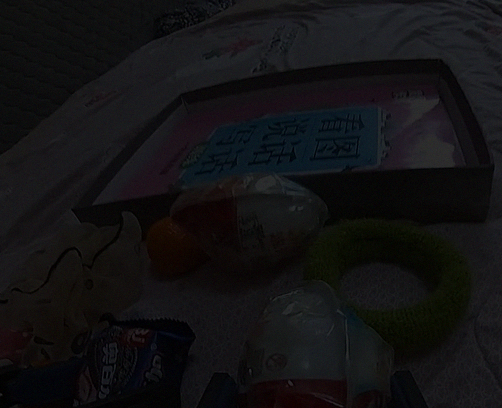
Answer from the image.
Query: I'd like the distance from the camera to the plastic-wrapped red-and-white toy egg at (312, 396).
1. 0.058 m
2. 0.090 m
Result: 2
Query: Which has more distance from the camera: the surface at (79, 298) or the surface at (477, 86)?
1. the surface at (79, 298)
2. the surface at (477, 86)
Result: 2
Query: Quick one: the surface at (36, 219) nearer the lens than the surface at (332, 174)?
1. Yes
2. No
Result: 2
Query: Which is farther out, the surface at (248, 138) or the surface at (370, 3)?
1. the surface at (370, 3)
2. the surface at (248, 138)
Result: 1
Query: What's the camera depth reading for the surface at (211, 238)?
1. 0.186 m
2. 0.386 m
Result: 1
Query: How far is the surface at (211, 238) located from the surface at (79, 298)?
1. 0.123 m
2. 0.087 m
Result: 2
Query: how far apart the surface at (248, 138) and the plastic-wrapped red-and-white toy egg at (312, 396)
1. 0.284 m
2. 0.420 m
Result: 1
